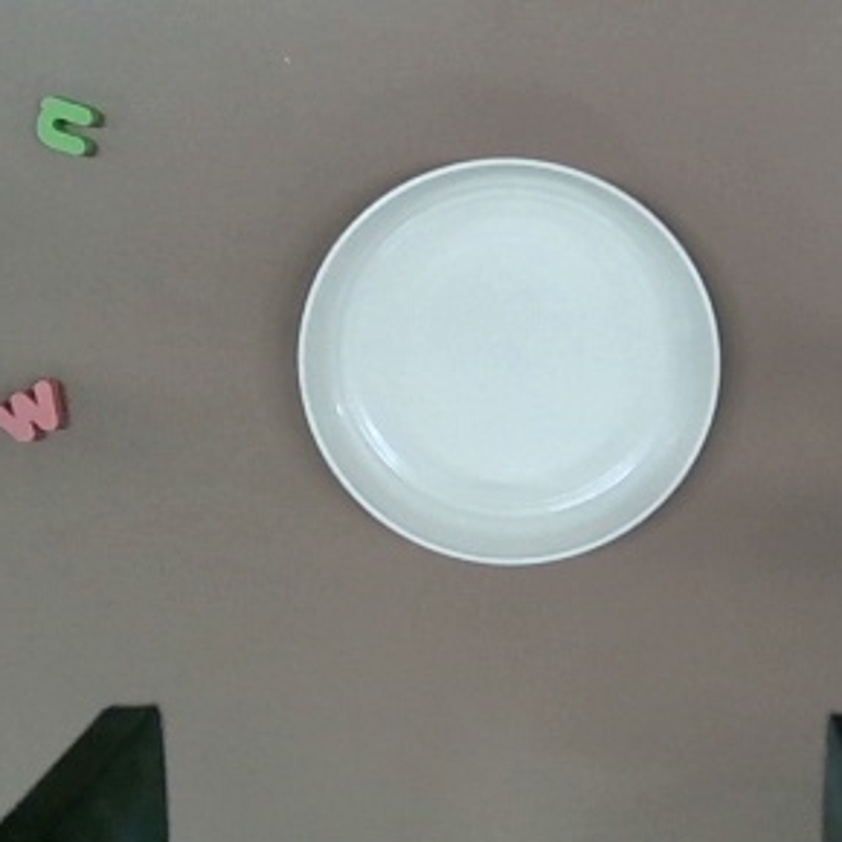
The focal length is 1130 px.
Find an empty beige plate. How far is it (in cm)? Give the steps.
Position in the image: (512, 361)
Opposite edges: (297, 362), (721, 362)
Span in pixels = 721 − 297 = 424 px
Physical span ≈ 20.0 cm
Depth = focal length × physical span ÷ span in pixels = 1130 × 20.0 ÷ 424 = 53.3 cm
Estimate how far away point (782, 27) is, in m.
0.515
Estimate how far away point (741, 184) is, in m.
0.531
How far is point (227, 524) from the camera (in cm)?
57.4
